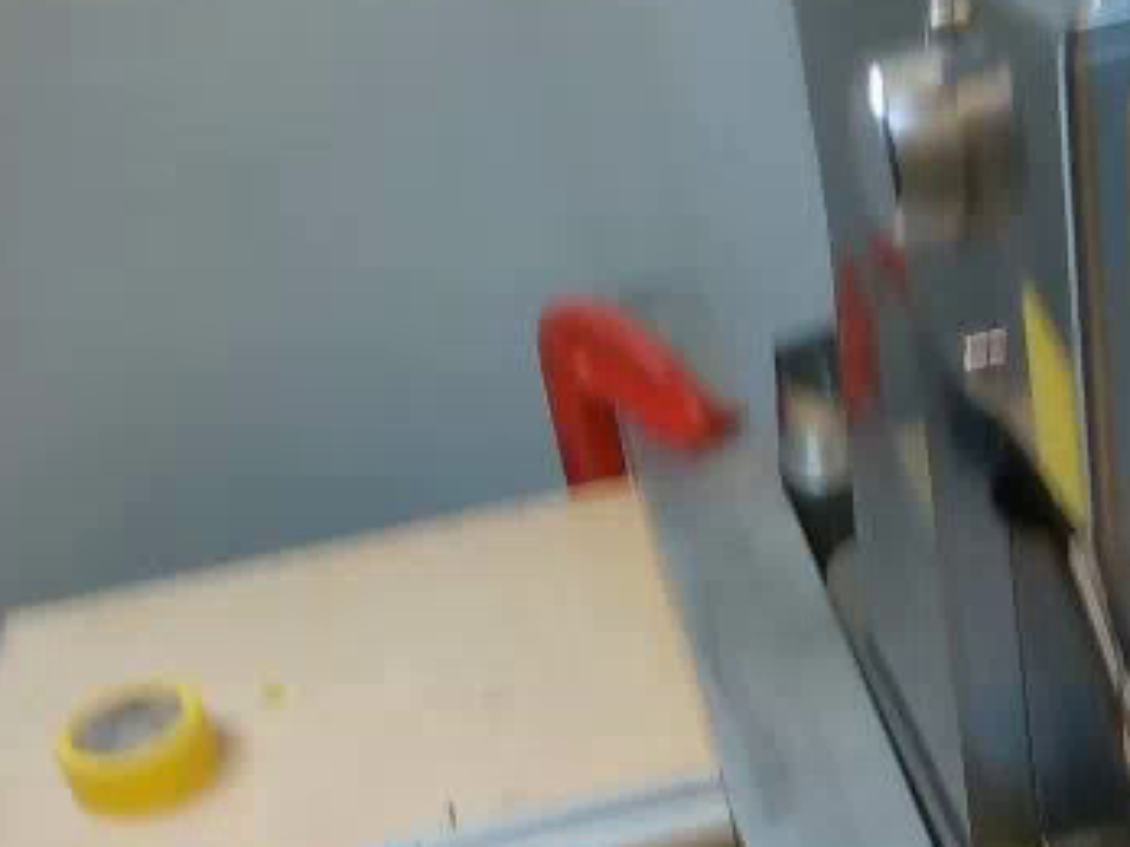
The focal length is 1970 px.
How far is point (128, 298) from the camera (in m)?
0.86
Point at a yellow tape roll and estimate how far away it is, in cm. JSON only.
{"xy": [141, 750], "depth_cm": 70.3}
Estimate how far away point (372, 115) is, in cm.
84.0
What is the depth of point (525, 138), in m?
0.86
